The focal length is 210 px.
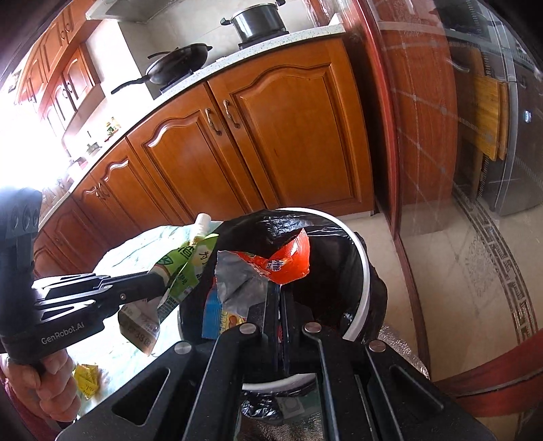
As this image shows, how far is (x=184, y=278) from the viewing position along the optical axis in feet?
0.535

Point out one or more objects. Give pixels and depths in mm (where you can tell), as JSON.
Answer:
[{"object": "pouch", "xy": [180, 271], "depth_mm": 160}, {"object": "tiled floor", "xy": [458, 271]}, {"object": "small yellow wrapper", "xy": [87, 377]}, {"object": "bin", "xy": [363, 295], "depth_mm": 142}]

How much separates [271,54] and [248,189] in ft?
1.726

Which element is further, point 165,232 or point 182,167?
point 182,167

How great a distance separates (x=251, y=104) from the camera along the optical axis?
1.904ft

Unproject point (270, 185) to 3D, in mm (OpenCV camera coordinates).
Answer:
(-22, -187, 803)

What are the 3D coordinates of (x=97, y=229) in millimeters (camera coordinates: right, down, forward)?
(-1358, -29, 1156)

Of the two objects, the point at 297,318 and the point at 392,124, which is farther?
the point at 392,124

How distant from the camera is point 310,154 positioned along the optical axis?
692 millimetres

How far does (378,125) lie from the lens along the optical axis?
1.943 feet

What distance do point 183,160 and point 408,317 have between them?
0.996 metres

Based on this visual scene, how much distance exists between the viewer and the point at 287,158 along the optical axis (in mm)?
714

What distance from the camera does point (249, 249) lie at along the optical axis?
0.894 ft

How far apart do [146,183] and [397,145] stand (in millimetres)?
1033

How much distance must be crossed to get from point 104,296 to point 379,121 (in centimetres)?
79.4

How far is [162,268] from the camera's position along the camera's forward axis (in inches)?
5.95

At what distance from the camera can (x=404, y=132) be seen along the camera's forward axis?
16.00 inches

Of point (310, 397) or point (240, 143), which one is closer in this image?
point (310, 397)
